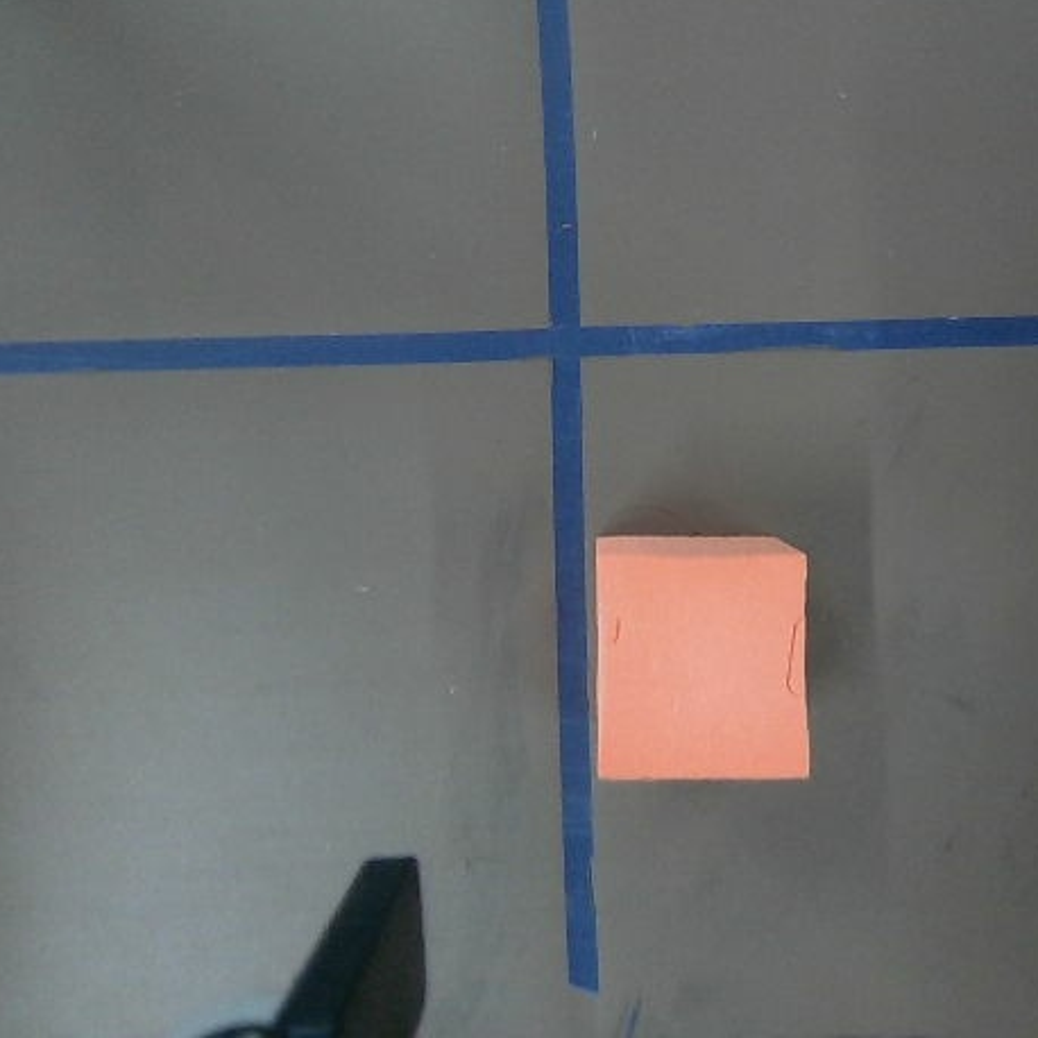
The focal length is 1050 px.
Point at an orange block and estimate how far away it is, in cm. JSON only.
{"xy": [699, 660], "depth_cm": 28.7}
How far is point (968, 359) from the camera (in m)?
0.346
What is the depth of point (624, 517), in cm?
34.5
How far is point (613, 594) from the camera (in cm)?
28.6
